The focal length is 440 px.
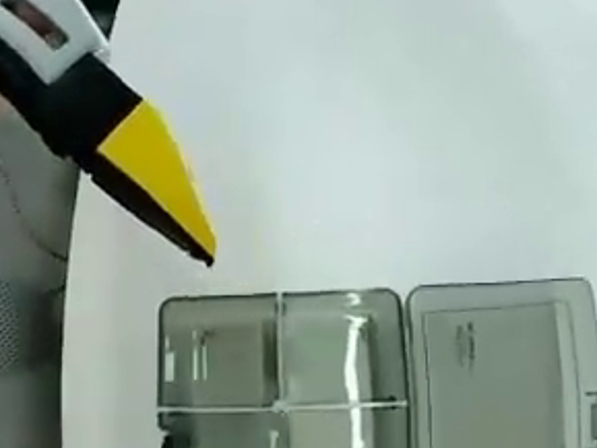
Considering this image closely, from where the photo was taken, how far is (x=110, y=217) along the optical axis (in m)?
0.264

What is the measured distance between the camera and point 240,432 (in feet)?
0.695

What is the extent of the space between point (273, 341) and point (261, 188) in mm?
95

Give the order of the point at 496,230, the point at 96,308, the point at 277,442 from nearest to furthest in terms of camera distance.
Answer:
the point at 277,442 → the point at 96,308 → the point at 496,230

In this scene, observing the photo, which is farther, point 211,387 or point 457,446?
point 211,387

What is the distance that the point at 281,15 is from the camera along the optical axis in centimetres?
33.8

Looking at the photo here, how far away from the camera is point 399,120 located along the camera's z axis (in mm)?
293

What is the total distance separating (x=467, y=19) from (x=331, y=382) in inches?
12.92

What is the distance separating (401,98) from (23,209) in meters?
0.276

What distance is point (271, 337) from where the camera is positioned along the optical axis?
0.763ft

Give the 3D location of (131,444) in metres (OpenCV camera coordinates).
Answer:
(-0.093, 0.123, 0.208)

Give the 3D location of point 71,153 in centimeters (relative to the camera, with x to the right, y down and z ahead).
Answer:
(-6.2, -2.1, 10.8)

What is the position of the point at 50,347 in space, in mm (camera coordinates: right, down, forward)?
(-172, 82, 258)

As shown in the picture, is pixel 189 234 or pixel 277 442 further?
pixel 277 442

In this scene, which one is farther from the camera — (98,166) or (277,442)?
(277,442)

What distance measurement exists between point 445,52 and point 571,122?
0.386 ft

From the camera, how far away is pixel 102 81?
108 mm

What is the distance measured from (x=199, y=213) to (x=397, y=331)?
0.124 metres

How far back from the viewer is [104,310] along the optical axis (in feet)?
0.785

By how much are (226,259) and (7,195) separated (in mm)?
158

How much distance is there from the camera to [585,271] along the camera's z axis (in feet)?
0.827

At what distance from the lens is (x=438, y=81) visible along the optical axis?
310mm

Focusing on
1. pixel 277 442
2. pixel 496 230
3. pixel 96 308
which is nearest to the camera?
pixel 277 442
